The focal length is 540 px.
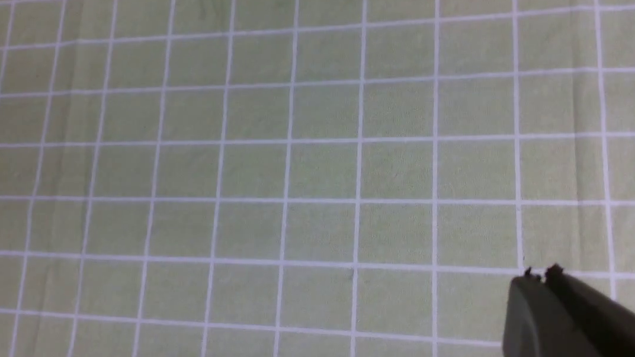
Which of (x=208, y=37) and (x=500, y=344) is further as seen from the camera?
(x=208, y=37)

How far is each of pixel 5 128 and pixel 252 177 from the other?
0.21 m

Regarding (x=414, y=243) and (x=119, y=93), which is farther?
(x=119, y=93)

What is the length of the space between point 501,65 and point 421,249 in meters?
0.12

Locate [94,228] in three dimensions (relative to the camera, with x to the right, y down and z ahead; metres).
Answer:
(-0.155, 0.035, 0.380)

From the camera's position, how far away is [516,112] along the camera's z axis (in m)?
0.32

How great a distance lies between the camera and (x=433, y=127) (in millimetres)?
335

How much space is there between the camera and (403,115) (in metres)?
0.34

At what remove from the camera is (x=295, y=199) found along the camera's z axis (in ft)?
1.15

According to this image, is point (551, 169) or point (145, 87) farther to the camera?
point (145, 87)

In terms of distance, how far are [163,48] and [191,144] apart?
0.08 metres

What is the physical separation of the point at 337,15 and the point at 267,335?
0.710 ft

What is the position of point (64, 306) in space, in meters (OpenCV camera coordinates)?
(-0.173, 0.088, 0.373)

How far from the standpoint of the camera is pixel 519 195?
1.030ft

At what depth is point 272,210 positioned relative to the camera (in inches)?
13.83

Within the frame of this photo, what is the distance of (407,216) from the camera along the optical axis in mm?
328

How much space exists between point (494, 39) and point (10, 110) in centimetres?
35.7

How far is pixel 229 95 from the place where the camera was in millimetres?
376

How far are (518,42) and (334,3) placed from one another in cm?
12.4

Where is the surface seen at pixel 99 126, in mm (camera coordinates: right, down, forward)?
(-158, -37, 397)

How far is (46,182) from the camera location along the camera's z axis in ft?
1.31
